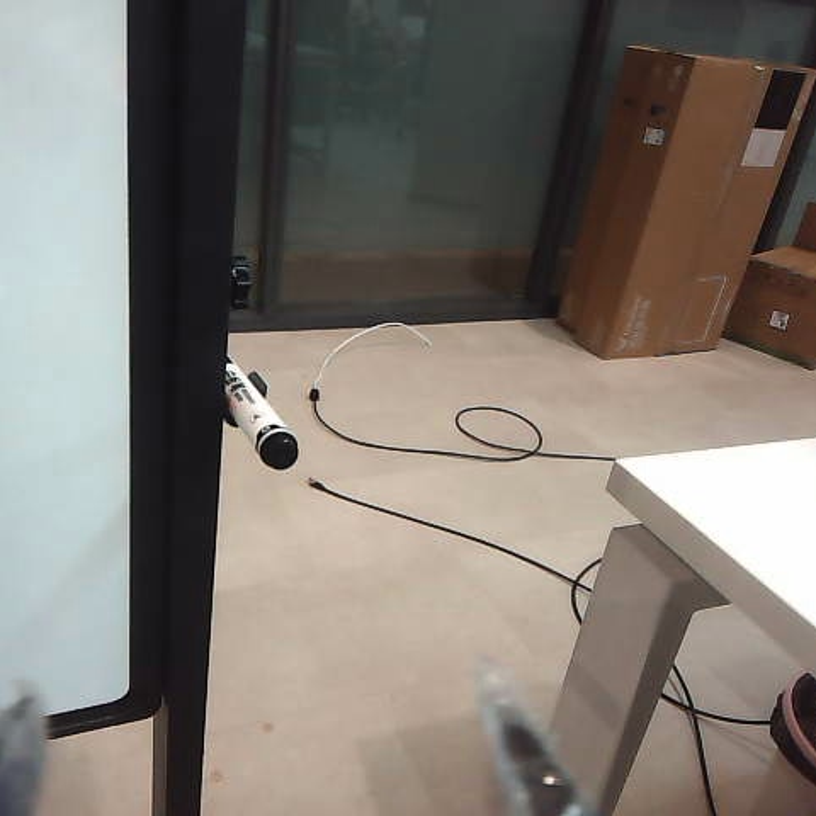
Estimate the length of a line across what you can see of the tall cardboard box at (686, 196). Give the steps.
Real span ≈ 104.3 cm
Edge pixels: (645, 355), (722, 57)
Apparent span = √((722 - 645)² + (355 - 57)²) = 308 px
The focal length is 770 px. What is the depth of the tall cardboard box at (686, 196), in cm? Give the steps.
Distance from the camera = focal length × real span / apparent span = 770 × 104.3 / 308 = 260.8 cm
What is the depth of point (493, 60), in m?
2.579
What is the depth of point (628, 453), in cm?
219.7
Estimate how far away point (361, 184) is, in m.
2.602
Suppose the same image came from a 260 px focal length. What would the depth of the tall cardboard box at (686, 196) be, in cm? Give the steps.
Distance from the camera = focal length × real span / apparent span = 260 × 104.3 / 308 = 88.0 cm
